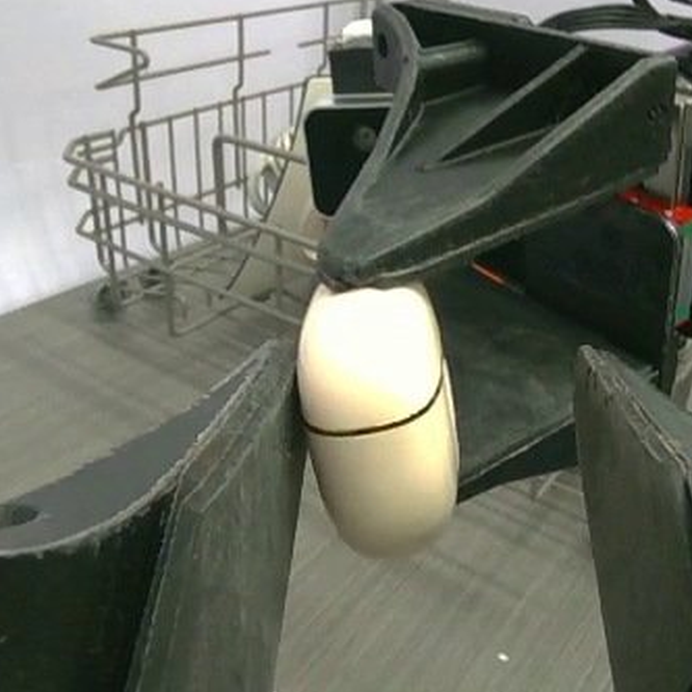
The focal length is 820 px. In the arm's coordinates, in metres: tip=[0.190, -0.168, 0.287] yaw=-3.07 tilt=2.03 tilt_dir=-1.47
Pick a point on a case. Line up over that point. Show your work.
Case: pixel (381, 416)
Going straight down, the gripper lands at: (443, 364)
Gap right in the picture ≈ -0.009 m
Gap up in the picture ≈ -0.026 m
Picture right, in the arm's axes = (cos(yaw), sin(yaw)) = (cos(-3.07), sin(-3.07)) = (-0.997, -0.072)
Picture up, in the arm's axes = (-sin(yaw), cos(yaw)) = (0.072, -0.997)
Move = gap right × picture right + gap up × picture up = -0.009 × (-0.997, -0.072) + (-0.026) × (0.072, -0.997) = (0.007, 0.027) m
Target = tip + move = (0.190, -0.168) + (0.007, 0.027) = (0.197, -0.141) m
Length of the move = √(0.007² + 0.027²) = 0.028 m
Lined up before the move (within 0.02 m)? 0.028 ≥ 0.02, so no
